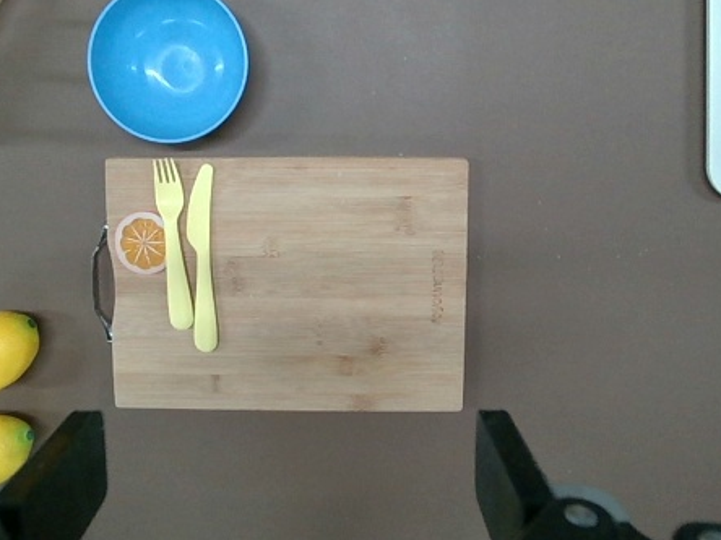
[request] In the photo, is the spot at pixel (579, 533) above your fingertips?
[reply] No.
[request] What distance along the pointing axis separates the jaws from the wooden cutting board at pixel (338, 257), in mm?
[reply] I'd say 407 millimeters.
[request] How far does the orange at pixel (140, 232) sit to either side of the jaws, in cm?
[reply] Around 16.4 centimeters left.
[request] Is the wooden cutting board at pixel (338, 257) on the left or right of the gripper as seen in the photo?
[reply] Going by the photo, right.
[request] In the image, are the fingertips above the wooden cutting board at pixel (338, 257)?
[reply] No.
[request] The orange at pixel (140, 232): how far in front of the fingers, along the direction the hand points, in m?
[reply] The orange at pixel (140, 232): 0.408 meters.
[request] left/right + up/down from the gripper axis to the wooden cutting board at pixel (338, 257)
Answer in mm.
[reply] It's 16 millimeters right and 37 millimeters down.
